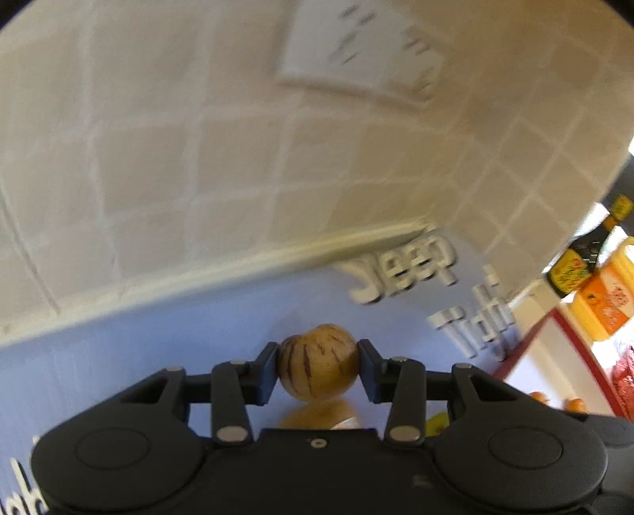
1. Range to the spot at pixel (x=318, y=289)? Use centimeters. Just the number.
33
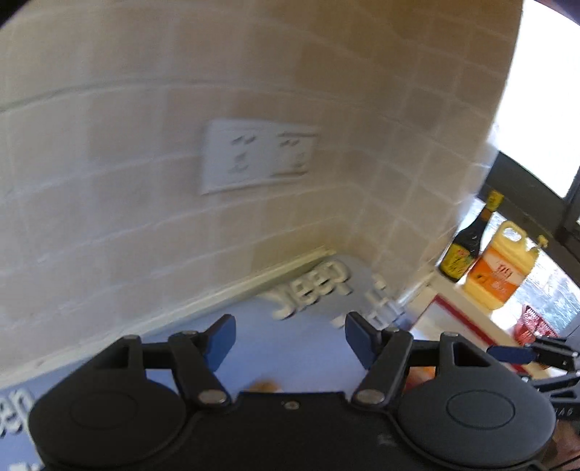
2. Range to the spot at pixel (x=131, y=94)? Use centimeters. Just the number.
18
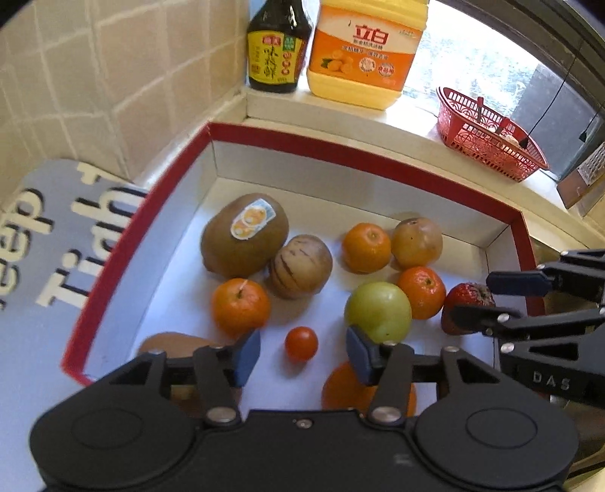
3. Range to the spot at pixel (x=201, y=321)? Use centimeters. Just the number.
19
